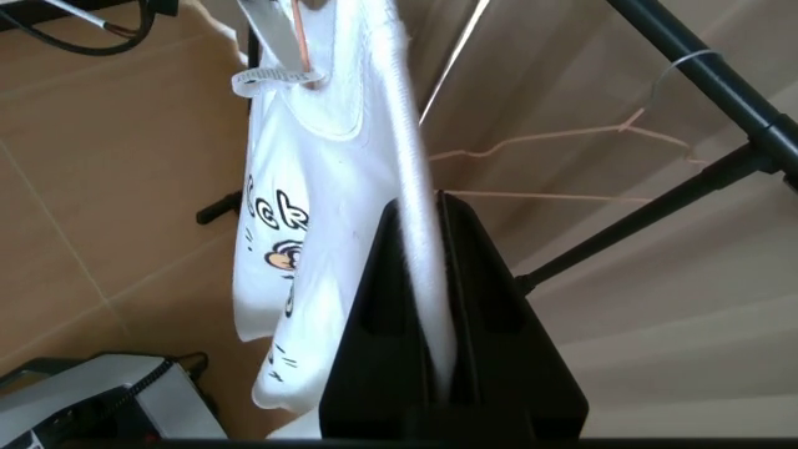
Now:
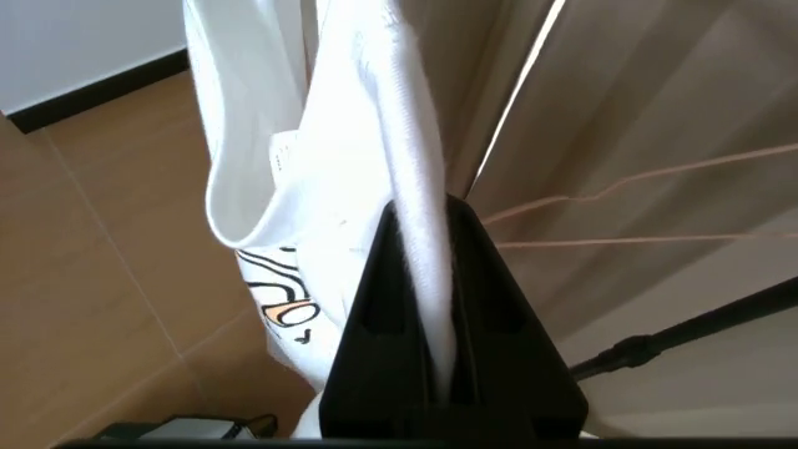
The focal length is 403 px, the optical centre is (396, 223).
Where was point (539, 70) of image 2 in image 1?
[468, 50]
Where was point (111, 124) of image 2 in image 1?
[25, 52]
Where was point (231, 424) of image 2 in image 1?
[161, 360]
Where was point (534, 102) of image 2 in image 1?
[463, 79]
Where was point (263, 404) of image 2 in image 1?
[193, 347]
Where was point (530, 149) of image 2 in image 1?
[457, 120]
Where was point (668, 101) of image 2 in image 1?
[566, 89]
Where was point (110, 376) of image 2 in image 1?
[27, 316]
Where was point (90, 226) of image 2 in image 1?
[1, 161]
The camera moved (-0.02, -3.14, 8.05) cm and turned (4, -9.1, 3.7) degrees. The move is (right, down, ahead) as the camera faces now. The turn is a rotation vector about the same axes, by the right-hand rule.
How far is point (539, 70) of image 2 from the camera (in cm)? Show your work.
Match in image 1: (468, 50)
Lens distortion: small
With the camera's turn undone = (468, 50) rotated by (-4, 9.1, -3.7) degrees = (523, 70)
Shift in x = 523 - 539 = -16 px
Pixels from centre = 523 - 396 = 127 px
Depth = (focal length * move right - pixels from centre * move ahead) / shift = (403 * (-0.02) - 127 * 8.05) / (-16) = (-8.06 - 1022.35) / (-16) = -1030.41 / (-16) = 64.4 cm
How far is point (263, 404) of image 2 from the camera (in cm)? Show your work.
Match in image 1: (193, 347)
Lens distortion: small
With the camera's turn undone = (193, 347) rotated by (-4, 9.1, -3.7) degrees = (273, 380)
Shift in y = 380 - 404 = -24 px
Pixels from centre = 380 - 223 = 157 px
Depth = (focal length * move down - pixels from centre * move ahead) / shift = (403 * (-3.14) - 157 * 8.05) / (-24) = (-1265.42 - 1263.85) / (-24) = -2529.27 / (-24) = 105.4 cm
